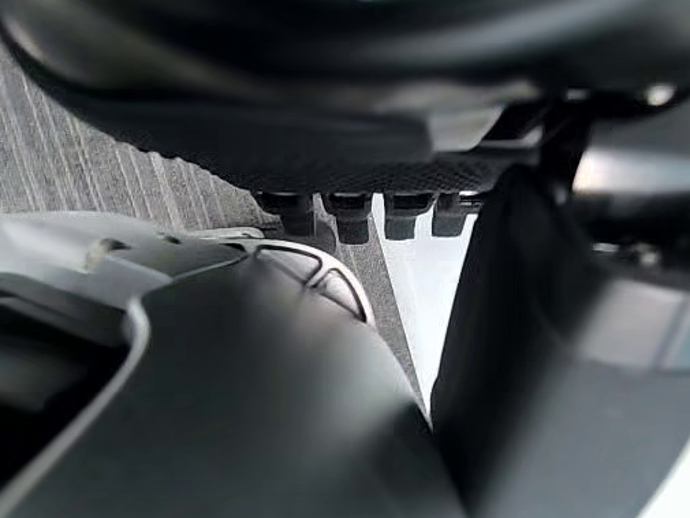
So how far away from us is the floor seen at (51, 145) in this picture (millimeters)? about 574mm
How far does the point at (156, 28) lie from the point of view of this shot (millimeters)? about 49mm
Which is further off, the point at (379, 267) or the point at (34, 260)? the point at (379, 267)
